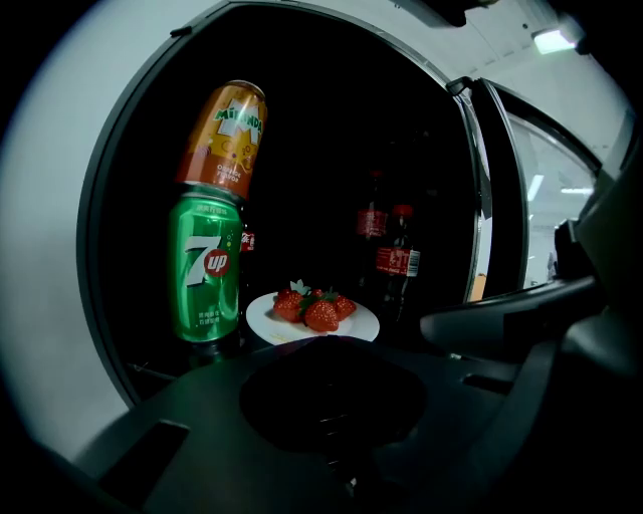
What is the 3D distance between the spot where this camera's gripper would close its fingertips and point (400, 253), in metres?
0.12

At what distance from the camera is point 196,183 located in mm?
80

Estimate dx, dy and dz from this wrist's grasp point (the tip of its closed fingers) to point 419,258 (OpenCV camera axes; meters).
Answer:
(0.114, -0.053, 0.064)

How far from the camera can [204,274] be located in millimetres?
90

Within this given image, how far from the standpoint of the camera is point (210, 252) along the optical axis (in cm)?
9.2

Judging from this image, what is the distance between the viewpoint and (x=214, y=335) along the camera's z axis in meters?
0.10

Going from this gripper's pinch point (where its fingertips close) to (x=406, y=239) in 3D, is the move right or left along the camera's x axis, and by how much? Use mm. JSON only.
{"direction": "right", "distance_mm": 99}

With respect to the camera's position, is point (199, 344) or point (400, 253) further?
point (400, 253)

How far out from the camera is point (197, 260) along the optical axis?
0.09 metres

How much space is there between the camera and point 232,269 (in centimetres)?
11.0

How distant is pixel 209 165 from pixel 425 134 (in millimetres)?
276

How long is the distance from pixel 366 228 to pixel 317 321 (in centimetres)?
16.8

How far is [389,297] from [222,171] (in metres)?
0.22

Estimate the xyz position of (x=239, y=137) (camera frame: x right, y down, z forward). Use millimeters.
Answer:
(-64, -93, 90)

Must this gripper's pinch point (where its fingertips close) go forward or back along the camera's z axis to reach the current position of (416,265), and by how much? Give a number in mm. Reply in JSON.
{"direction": "forward", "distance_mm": 61}

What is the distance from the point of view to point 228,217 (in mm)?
101

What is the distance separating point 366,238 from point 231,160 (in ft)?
0.69

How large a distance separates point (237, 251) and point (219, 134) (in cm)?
9.3

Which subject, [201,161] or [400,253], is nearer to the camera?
[201,161]

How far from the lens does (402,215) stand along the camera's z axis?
18.5 cm

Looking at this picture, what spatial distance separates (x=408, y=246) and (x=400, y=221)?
3.7 cm

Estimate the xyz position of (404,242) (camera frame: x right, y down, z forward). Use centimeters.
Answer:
(10.2, -2.0, 17.7)

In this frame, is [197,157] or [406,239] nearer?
[197,157]

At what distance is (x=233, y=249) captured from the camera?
4.29 inches

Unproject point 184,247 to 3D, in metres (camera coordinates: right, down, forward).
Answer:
(-0.093, -0.007, 0.081)
